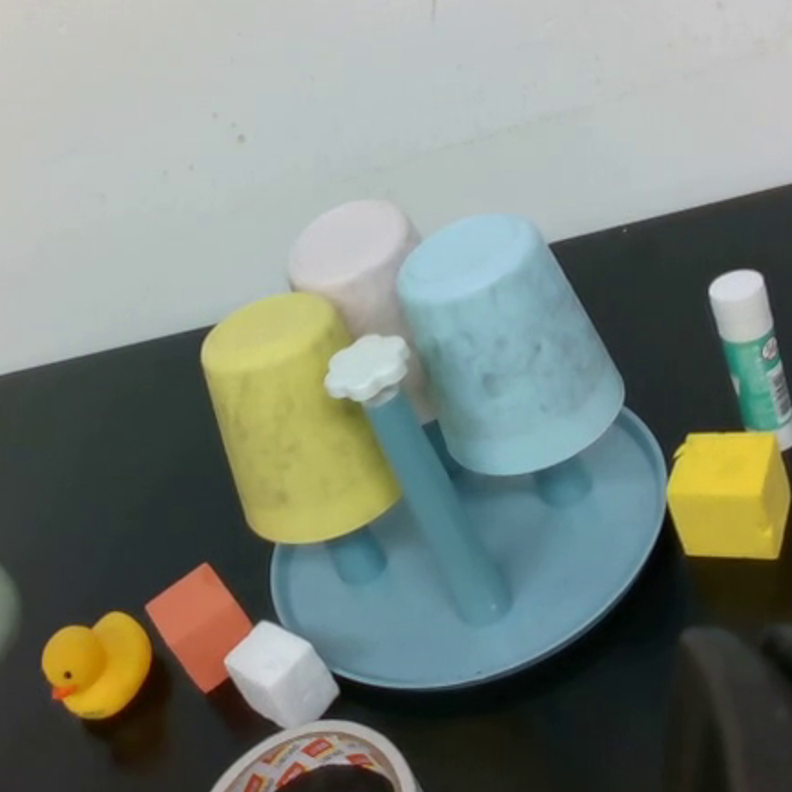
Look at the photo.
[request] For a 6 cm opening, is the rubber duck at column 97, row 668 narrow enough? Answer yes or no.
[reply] yes
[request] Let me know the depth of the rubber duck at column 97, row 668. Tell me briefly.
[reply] The range from the camera to the rubber duck at column 97, row 668 is 464 mm.
